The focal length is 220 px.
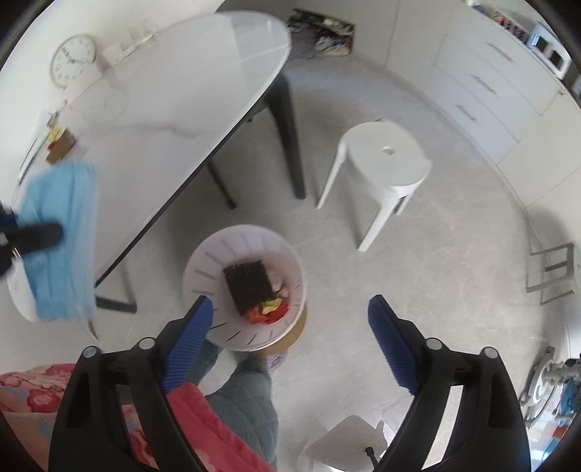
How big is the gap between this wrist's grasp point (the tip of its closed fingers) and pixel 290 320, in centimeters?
33.7

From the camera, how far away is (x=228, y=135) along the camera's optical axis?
0.883 ft

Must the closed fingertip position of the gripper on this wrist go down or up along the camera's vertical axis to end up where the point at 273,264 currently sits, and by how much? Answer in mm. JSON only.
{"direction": "down", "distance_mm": 34}

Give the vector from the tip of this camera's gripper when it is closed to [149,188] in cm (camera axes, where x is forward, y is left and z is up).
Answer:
(11.3, 18.2, 10.1)

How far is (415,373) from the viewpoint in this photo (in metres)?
0.061

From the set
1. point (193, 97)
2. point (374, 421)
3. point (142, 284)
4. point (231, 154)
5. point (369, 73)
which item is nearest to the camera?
point (193, 97)

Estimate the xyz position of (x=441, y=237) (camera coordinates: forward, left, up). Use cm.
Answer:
(96.3, -77.9, 0.8)

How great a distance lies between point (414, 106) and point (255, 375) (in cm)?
185.8

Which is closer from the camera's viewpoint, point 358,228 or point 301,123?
point 358,228

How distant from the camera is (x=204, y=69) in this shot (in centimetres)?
32.7

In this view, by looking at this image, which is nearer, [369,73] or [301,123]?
[301,123]

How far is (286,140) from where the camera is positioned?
2.226ft

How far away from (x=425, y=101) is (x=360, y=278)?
1.517 m

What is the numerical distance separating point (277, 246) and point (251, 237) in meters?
0.066

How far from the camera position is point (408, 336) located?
76mm

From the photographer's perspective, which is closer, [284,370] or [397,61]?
[284,370]

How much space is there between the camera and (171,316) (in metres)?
0.916

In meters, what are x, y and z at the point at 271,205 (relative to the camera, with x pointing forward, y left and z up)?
(1.065, 0.089, 0.159)

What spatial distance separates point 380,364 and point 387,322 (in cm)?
94.9

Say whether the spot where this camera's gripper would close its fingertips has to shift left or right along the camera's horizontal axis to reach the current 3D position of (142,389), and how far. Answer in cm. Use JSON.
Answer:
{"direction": "left", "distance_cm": 4.7}

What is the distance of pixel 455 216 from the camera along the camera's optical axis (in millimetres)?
991

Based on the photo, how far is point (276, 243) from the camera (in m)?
0.484

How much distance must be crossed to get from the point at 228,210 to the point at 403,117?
4.224 ft

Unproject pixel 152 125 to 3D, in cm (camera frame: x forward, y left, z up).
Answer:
(28.4, 22.8, 18.8)

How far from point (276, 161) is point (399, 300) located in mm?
921

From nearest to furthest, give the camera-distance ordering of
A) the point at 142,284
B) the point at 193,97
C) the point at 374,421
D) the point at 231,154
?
the point at 193,97 → the point at 374,421 → the point at 142,284 → the point at 231,154

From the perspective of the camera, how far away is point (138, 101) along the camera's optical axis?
322 mm
